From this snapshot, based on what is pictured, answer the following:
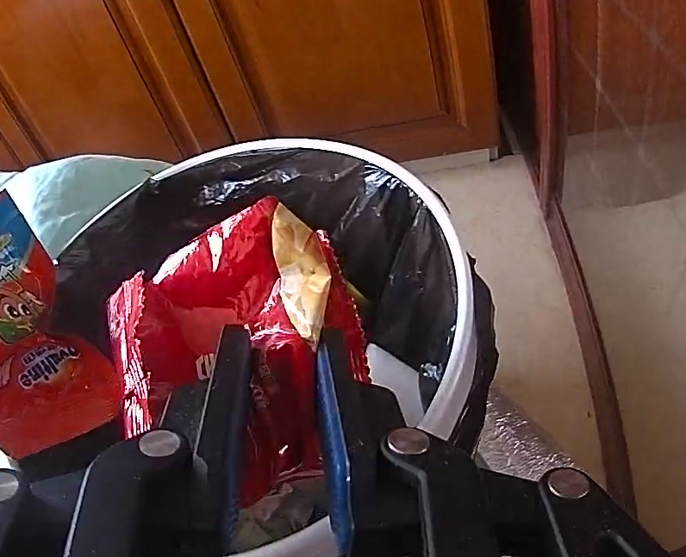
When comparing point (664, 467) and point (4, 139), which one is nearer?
point (664, 467)

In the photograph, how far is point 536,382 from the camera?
67.3cm

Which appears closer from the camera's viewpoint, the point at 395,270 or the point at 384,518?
the point at 384,518

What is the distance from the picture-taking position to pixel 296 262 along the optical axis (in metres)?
0.125

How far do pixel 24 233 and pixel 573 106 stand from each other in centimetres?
62.1

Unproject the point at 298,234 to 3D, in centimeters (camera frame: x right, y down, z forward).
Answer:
(-1.1, -1.1, 12.9)

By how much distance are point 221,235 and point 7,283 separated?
86 mm

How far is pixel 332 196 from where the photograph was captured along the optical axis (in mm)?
246

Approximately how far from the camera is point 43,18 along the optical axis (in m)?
0.669

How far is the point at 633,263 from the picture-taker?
1.554ft

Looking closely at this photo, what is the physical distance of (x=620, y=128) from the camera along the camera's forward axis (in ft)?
1.458

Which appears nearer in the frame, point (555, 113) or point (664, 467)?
point (664, 467)

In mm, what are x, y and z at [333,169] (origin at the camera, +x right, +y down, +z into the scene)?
(-4, -50, 239)

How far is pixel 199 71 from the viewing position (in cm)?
76.7

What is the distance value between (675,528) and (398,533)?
1.536 ft

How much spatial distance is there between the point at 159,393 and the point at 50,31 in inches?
32.48

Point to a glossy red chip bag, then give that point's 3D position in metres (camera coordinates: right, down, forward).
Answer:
(229, 302), at (-0.027, 0.006, 0.127)

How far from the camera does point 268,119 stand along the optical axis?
84.4cm
